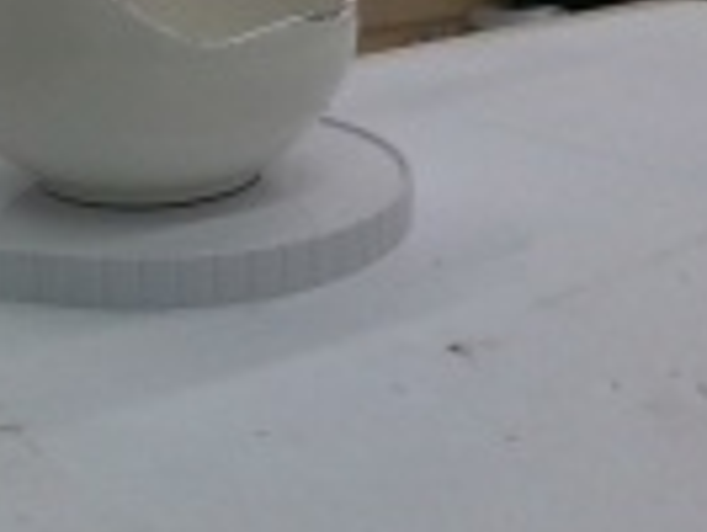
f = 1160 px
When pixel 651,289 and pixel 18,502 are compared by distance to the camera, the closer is pixel 18,502.
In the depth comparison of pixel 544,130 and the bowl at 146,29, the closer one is the bowl at 146,29.
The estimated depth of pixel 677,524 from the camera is 23.4 cm.
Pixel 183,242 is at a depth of 32.5 cm.
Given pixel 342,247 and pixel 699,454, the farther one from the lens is pixel 342,247.
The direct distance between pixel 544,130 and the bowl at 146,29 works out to 23.3 cm.
